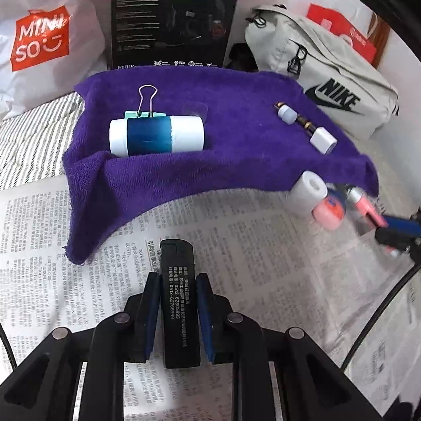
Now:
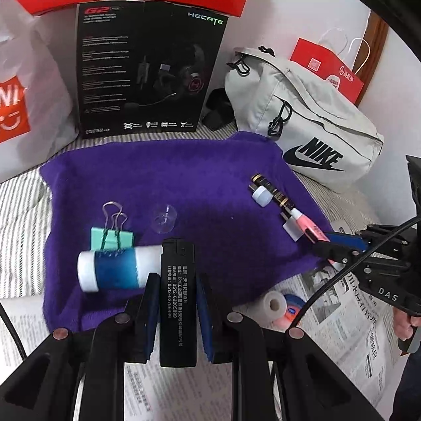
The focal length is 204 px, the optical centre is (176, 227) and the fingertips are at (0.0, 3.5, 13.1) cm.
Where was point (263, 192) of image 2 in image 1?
[287, 110]
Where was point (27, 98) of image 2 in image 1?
[70, 25]
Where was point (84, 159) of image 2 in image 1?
[117, 77]
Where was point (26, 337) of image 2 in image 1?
[34, 216]
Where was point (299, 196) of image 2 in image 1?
[323, 123]
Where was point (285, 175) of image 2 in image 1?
[308, 107]
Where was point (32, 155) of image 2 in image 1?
[66, 81]
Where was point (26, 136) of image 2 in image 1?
[64, 59]
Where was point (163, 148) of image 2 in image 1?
[191, 72]
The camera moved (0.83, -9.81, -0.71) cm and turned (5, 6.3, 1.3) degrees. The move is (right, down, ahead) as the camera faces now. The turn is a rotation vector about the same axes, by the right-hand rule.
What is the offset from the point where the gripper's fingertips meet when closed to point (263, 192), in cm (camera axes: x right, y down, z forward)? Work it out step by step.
Same point in image 1: (287, 110)
Lens distortion: too large to triangulate
Depth by eye ≈ 25.1 cm
Right of the camera ≈ 11.5 cm
Down from the camera ≈ -4.6 cm
Offset = (right, down, depth) - fingertips = (11.5, -4.6, 25.1) - (0.0, 3.5, 13.1) = (11.5, -8.1, 12.0) cm
Would the fingertips close on that exact spot? no
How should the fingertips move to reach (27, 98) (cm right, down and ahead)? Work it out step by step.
Same point in image 1: (70, 25)
Lens distortion: too large to triangulate
Depth by eye ≈ 14.0 cm
Right of the camera ≈ -16.0 cm
Down from the camera ≈ -13.7 cm
Offset = (right, down, depth) - fingertips = (-16.0, -13.7, 14.0) - (0.0, 3.5, 13.1) = (-16.0, -17.2, 0.9) cm
Would the fingertips close on that exact spot? no
